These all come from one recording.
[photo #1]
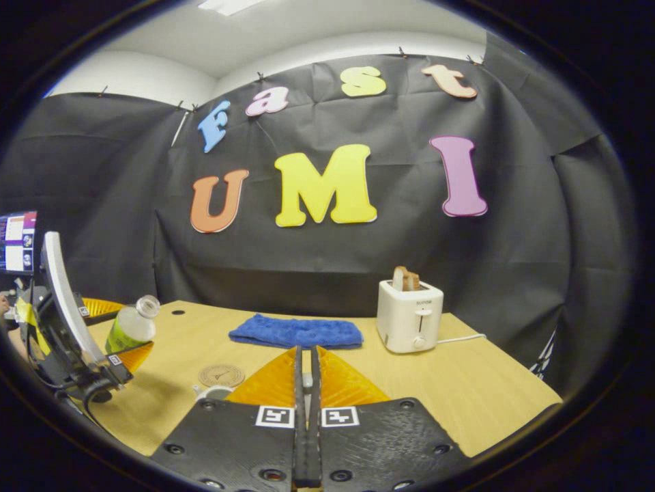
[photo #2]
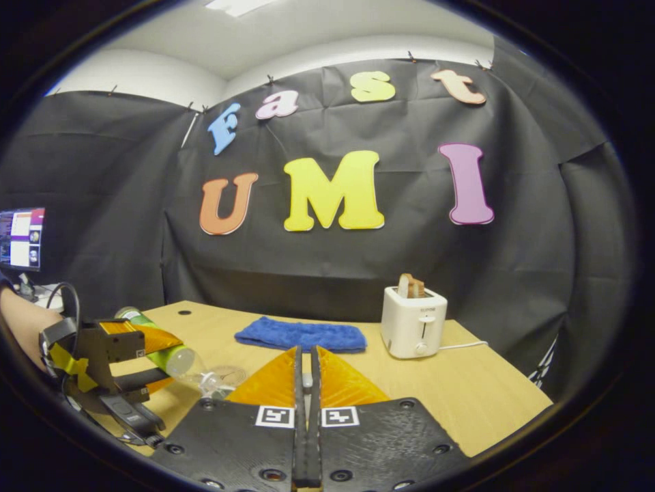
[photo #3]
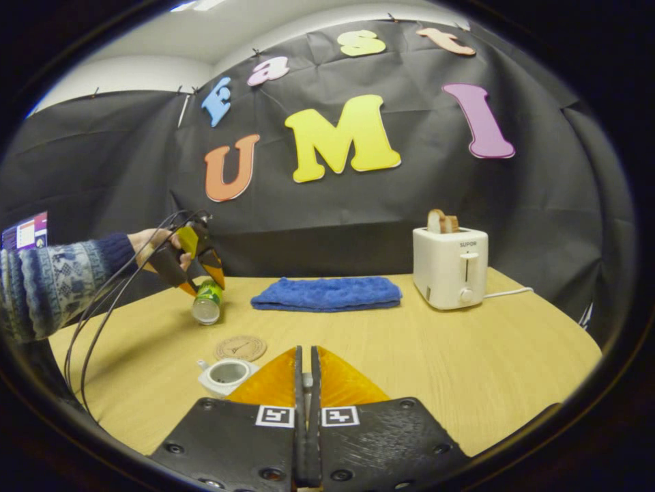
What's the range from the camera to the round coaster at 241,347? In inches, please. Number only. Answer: 12.2
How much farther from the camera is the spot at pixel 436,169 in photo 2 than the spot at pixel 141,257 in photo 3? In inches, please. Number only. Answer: 12.8
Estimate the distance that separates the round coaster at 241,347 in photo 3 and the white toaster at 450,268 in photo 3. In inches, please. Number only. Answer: 15.6
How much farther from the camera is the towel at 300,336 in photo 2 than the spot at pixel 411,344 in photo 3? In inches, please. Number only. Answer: 10.1
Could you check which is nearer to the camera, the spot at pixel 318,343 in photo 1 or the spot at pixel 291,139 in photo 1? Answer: spot at pixel 318,343 in photo 1
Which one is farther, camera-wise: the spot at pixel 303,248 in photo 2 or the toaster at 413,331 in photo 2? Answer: spot at pixel 303,248 in photo 2
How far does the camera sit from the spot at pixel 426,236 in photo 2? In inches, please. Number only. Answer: 23.9
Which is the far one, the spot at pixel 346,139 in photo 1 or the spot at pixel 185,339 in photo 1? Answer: spot at pixel 346,139 in photo 1
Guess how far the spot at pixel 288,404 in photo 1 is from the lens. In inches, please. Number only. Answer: 2.6
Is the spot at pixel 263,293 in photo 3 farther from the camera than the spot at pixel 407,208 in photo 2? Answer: no
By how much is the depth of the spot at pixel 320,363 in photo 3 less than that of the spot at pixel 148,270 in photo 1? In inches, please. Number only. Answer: 29.8
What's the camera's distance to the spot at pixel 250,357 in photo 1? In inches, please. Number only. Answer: 16.5
